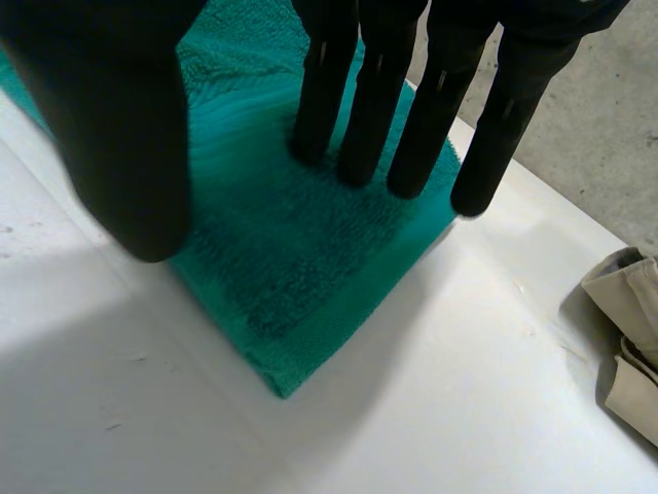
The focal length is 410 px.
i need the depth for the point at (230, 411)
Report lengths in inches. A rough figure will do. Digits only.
4

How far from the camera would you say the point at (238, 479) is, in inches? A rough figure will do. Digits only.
4

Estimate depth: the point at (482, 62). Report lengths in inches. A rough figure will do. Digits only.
21

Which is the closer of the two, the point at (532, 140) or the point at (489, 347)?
point at (489, 347)

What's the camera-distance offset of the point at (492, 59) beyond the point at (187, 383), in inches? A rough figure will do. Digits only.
17

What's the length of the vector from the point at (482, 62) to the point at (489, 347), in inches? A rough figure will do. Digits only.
19

